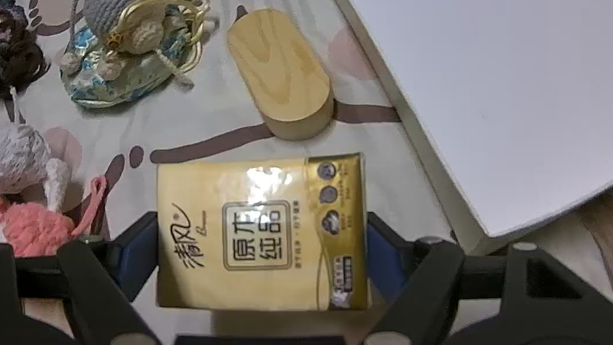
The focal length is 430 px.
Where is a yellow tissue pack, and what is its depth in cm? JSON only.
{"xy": [253, 236], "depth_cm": 12.6}
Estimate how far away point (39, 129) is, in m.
0.291
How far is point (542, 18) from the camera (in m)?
0.242
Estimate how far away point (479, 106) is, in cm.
22.4
